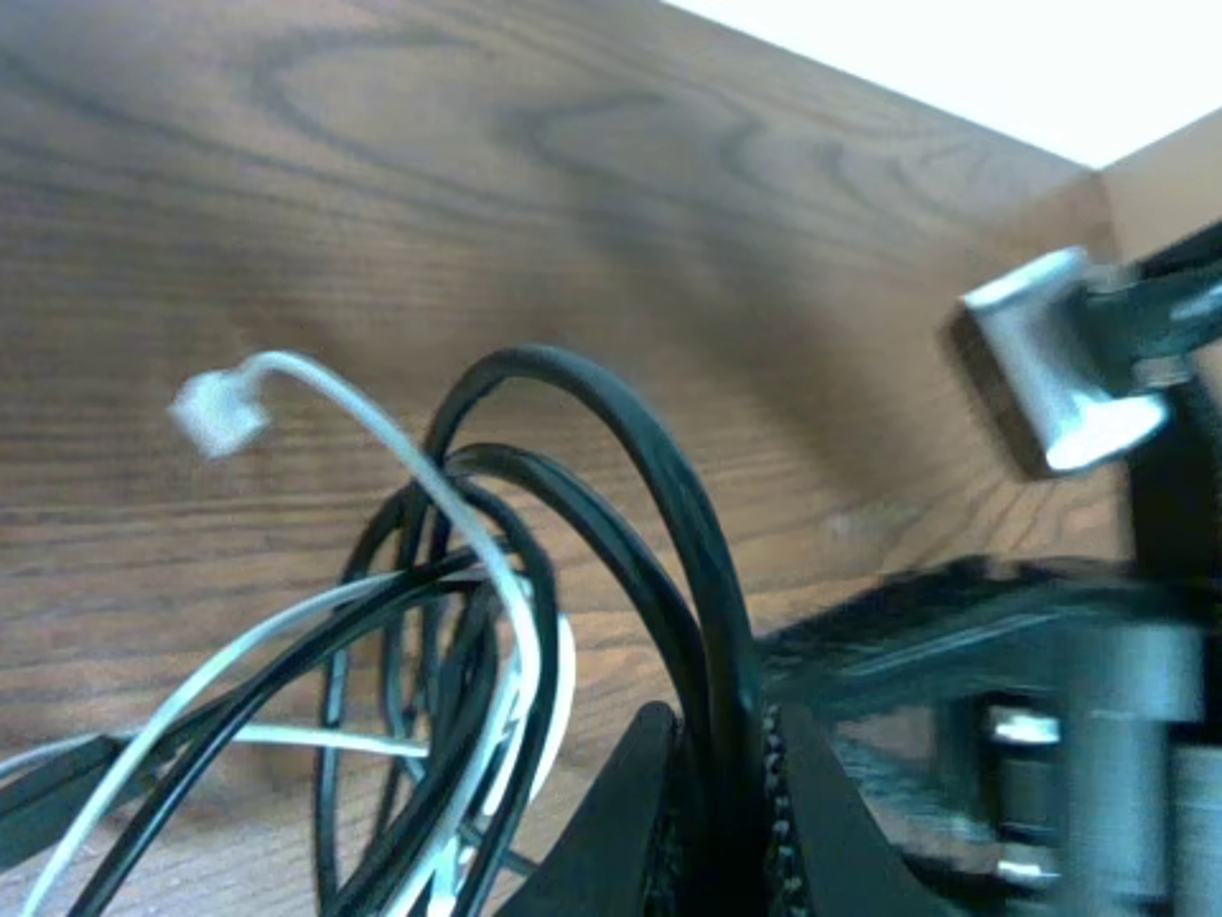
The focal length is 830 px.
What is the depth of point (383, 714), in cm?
27.0
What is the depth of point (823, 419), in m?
0.47
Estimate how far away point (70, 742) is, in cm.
22.3
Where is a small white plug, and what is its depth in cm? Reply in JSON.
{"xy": [220, 416], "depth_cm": 26.6}
